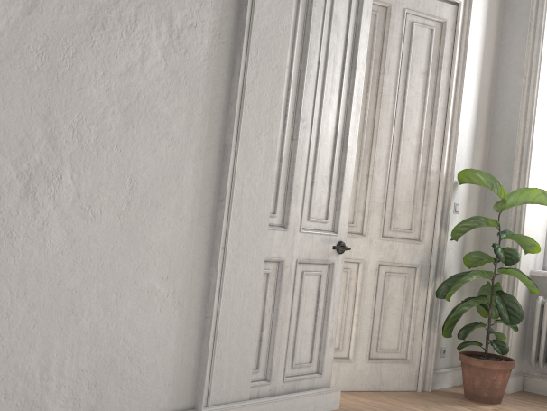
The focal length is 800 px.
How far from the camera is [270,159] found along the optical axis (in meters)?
4.28

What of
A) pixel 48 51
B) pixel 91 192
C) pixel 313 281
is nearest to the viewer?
pixel 48 51

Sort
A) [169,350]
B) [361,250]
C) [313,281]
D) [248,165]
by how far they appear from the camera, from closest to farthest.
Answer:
[169,350] < [248,165] < [313,281] < [361,250]

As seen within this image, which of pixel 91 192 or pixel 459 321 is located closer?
pixel 91 192

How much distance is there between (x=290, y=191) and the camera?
4471 millimetres

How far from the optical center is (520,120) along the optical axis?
6.12 m

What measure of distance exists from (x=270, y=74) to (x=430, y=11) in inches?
77.0

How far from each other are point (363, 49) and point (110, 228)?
7.12 feet

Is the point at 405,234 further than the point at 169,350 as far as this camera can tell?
Yes

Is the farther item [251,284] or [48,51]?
[251,284]

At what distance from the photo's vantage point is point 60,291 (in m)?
3.32

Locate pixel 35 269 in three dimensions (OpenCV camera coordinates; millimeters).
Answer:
(-951, 256, 3226)

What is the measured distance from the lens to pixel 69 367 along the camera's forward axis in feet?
11.1

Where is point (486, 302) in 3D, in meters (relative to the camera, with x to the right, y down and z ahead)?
(1.58, 0.71, 5.88)

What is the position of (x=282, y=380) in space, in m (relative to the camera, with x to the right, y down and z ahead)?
(0.05, 0.99, 4.54)

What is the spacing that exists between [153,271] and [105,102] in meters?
0.81

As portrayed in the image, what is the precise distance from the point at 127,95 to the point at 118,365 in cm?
120

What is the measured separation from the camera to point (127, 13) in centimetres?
348

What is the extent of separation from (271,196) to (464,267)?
2.42 m

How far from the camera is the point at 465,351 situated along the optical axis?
19.1ft

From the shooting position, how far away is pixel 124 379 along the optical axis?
3.62 m

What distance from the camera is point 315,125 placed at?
4.63m

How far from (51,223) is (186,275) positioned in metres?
0.81
